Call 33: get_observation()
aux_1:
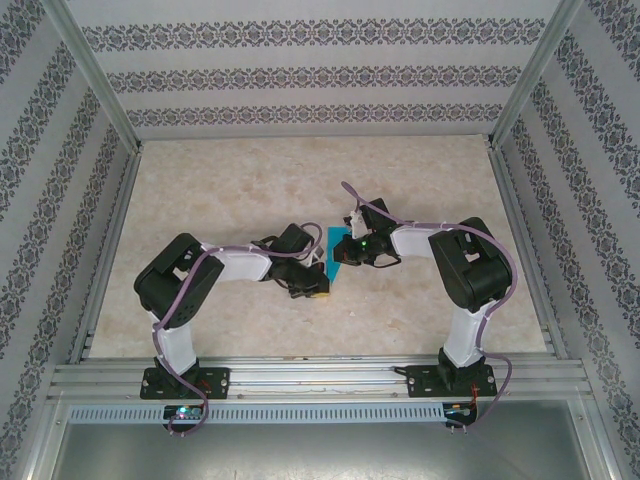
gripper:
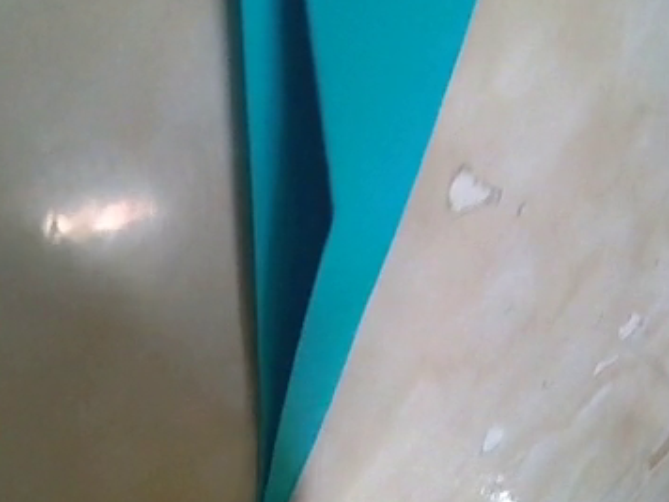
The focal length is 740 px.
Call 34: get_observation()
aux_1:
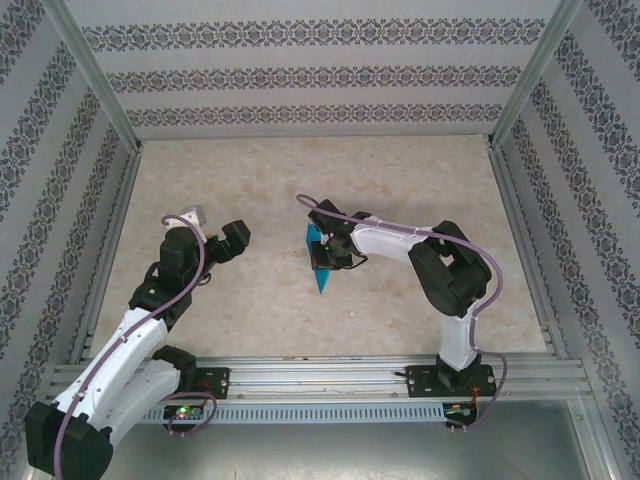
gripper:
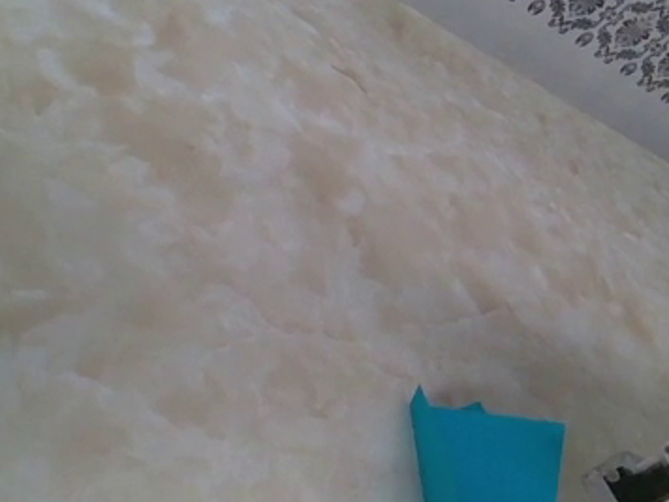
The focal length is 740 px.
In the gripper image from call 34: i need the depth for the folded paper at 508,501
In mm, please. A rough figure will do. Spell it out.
three hundred seventy-one millimetres
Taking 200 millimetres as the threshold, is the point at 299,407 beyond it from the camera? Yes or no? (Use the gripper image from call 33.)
no
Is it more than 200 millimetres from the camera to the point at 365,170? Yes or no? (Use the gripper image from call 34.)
yes
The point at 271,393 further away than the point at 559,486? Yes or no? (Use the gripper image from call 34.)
no
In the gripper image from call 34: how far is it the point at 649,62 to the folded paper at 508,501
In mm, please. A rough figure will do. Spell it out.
four hundred sixty-five millimetres
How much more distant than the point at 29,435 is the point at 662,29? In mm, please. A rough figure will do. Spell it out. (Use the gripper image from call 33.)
fifty-three millimetres
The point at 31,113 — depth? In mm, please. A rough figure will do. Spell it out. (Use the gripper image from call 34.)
three hundred thirty-one millimetres
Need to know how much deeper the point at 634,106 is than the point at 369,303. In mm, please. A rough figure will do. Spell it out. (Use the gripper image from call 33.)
twenty-nine millimetres
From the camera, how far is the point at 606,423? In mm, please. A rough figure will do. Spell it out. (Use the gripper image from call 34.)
four hundred seventy-two millimetres
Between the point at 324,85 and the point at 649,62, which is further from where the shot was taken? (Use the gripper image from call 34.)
the point at 649,62
